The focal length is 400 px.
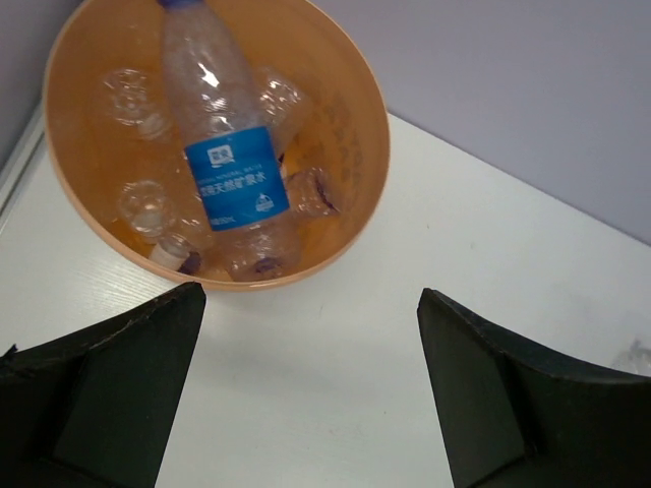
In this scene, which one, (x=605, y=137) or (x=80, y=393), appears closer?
(x=80, y=393)

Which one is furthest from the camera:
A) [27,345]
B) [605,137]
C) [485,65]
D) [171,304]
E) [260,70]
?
[605,137]

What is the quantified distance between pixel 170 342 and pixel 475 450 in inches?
3.52

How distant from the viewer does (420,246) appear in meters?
0.58

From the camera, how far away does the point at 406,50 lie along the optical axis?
0.48 m

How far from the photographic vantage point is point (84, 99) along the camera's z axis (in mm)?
275

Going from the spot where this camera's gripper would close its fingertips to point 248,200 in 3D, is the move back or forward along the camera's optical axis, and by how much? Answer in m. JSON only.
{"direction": "forward", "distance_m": 0.129}

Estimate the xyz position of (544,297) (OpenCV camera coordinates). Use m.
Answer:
(0.354, 0.080, 0.642)

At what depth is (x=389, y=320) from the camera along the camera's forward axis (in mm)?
548

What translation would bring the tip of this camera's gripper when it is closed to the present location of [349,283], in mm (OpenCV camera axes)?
(38, 31, 389)

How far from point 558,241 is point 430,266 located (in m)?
0.26

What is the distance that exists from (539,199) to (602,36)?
316mm

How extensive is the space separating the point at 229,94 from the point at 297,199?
0.324ft

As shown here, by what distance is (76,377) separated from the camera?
3.01 inches

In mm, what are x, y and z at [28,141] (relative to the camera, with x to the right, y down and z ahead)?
(-346, -124, 461)

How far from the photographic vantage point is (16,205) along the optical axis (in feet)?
1.41

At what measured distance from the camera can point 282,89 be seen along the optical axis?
324 millimetres

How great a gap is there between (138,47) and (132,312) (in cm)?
27.5

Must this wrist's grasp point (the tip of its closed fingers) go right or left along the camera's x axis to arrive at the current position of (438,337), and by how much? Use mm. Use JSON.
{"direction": "right", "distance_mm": 41}

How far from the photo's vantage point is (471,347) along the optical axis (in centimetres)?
9.5

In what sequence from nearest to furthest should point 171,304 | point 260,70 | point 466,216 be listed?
point 171,304 → point 260,70 → point 466,216

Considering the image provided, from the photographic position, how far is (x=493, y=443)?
8.2 cm

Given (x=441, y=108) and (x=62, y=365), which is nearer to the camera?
(x=62, y=365)

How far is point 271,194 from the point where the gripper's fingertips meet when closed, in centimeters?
15.1

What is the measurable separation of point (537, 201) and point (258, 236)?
1.824ft

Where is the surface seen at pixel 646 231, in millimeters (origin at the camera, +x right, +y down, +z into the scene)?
(567, -29, 698)
